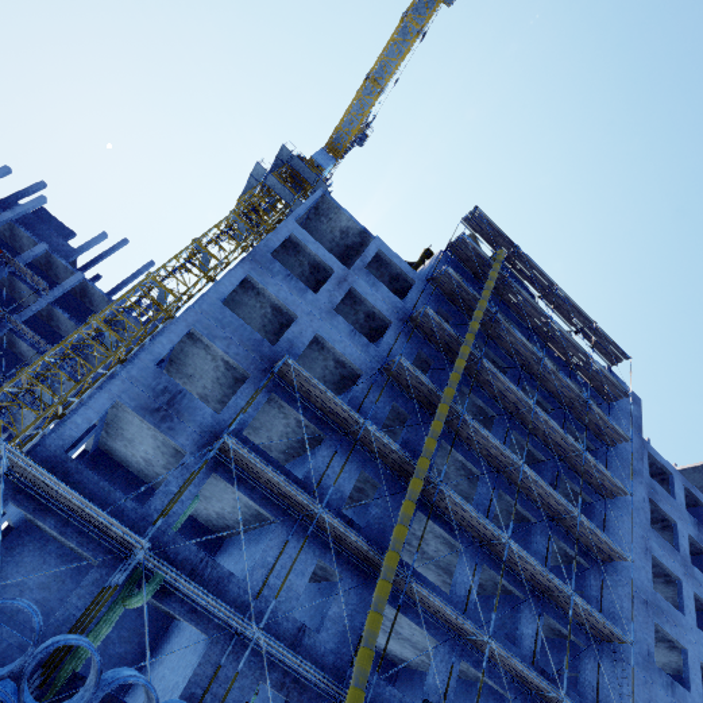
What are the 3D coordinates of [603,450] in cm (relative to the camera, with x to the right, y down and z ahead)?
(1622, 645, 2861)

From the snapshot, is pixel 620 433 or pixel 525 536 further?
pixel 620 433

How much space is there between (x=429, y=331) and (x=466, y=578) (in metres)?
11.8

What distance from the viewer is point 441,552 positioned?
68.9 feet

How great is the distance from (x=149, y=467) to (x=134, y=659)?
25.8ft

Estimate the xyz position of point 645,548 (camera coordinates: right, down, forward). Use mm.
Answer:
(17481, 11828, 26262)

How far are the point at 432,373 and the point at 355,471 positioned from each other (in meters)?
7.68

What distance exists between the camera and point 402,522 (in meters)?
14.7

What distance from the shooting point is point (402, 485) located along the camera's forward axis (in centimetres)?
1853

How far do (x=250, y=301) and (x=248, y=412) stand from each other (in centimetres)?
687

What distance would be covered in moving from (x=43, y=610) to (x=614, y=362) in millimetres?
37662

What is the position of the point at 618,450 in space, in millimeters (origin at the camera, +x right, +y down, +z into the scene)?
(17740, 6661, 29613)

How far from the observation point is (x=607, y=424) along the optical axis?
27.5 m

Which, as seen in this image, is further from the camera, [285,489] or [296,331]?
[296,331]

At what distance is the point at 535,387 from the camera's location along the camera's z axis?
27.5 m

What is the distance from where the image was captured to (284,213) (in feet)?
137

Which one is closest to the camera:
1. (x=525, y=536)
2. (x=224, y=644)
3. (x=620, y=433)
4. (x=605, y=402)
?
(x=224, y=644)

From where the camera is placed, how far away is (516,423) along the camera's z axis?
2485cm

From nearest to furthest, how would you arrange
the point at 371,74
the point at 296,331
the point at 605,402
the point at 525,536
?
1. the point at 296,331
2. the point at 525,536
3. the point at 605,402
4. the point at 371,74

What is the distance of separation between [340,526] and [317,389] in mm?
5156

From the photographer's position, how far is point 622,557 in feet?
73.3

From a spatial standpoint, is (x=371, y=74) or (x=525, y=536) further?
(x=371, y=74)

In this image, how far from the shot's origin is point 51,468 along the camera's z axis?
1189 centimetres
